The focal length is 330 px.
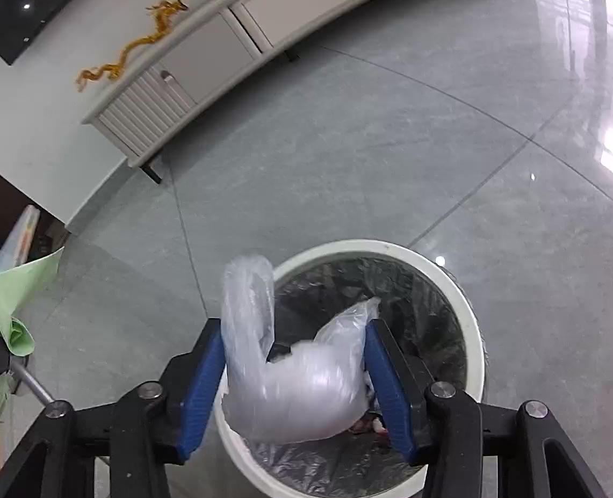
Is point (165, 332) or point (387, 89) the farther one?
point (387, 89)

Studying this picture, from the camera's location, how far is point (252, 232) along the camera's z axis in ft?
2.582

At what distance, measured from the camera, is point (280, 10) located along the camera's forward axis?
36.96 inches

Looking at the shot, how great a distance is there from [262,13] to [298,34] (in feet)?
0.552

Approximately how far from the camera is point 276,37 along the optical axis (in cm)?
100.9

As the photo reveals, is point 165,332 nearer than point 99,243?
Yes

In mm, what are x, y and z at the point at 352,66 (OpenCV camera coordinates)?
(158, -606, 975)

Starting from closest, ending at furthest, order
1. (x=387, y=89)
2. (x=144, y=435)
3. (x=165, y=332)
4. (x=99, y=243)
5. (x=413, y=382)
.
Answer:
(x=144, y=435) → (x=413, y=382) → (x=165, y=332) → (x=387, y=89) → (x=99, y=243)

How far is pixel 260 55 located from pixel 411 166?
2.413 feet

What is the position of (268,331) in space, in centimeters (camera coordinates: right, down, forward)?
(-1.4, 3.1, 12.1)

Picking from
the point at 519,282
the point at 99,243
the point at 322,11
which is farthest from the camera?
the point at 99,243

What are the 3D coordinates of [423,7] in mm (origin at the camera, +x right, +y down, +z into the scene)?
(485, -971, 1014)

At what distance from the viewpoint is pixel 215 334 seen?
0.368 feet

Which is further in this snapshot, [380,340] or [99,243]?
[99,243]

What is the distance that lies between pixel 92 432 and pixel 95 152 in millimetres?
1550

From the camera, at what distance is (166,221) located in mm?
1007

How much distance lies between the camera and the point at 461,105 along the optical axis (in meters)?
0.684

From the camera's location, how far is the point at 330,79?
3.244ft

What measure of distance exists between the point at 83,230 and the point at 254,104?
1087 mm

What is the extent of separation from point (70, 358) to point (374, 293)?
1.190 m

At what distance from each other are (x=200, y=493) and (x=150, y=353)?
0.384 m

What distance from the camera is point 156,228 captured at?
1.022 metres

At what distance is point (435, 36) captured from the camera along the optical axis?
0.878 m
